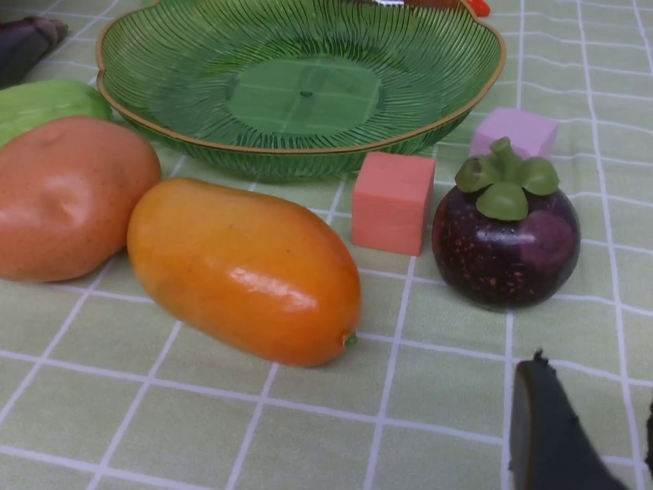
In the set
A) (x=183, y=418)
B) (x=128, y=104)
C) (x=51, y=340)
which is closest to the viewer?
(x=183, y=418)

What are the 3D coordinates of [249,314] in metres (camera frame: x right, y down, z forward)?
(-0.028, 0.026, 0.227)

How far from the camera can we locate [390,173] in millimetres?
291

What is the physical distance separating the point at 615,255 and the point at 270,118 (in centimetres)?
22.0

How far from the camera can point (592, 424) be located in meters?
0.230

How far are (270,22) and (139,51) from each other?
0.106 metres

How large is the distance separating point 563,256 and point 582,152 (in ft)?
0.478

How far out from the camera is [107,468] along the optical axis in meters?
0.226

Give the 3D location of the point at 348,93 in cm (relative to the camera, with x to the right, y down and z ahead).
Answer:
(1.5, -10.1, 41.4)

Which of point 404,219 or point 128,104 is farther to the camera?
point 128,104

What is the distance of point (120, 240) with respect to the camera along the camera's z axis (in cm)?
27.9

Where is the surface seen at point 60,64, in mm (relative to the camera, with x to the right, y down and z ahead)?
(-188, -128, 455)

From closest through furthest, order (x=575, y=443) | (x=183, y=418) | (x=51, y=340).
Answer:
(x=575, y=443)
(x=183, y=418)
(x=51, y=340)

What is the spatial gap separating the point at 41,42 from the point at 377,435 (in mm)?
378

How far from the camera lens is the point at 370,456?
0.224 meters

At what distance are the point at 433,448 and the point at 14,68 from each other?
363mm

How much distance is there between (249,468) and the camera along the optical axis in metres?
0.223

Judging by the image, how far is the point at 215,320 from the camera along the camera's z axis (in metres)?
0.238

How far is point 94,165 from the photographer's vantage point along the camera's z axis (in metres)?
0.268

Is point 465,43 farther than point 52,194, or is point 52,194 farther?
point 465,43

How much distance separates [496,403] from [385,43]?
0.305 meters

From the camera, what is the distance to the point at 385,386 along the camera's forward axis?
246 millimetres

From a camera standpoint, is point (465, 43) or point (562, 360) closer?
point (562, 360)
